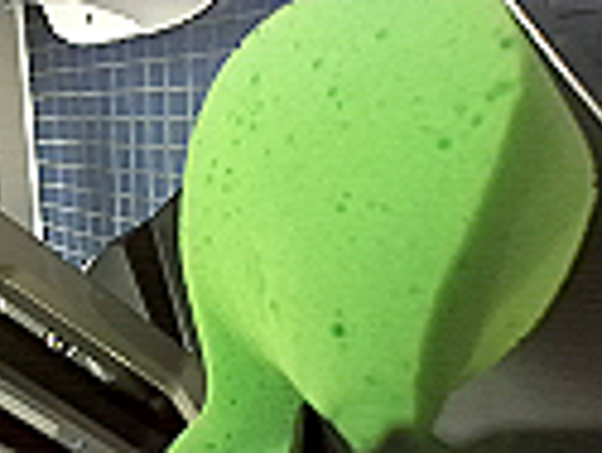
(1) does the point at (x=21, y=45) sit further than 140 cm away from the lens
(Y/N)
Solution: N.
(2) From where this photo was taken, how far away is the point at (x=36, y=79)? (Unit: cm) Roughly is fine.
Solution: 98 cm.
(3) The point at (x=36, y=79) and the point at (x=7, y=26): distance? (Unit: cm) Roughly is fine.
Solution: 15 cm.
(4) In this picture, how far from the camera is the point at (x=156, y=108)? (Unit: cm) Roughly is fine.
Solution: 78 cm.
